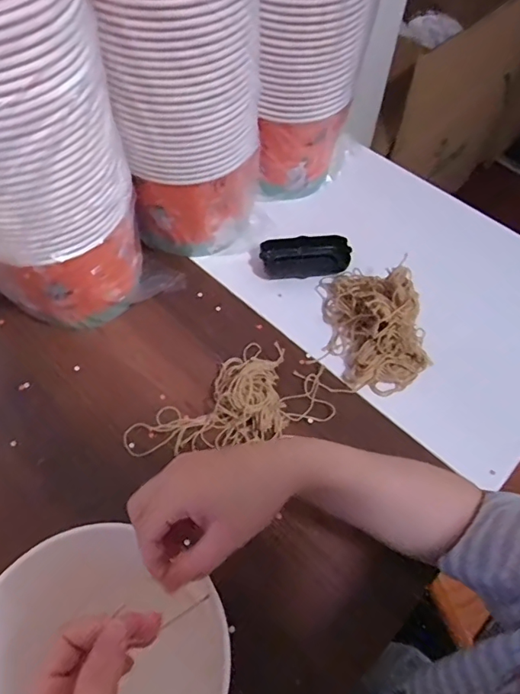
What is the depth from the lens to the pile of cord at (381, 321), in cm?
54.5
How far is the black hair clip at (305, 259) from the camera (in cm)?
62.6
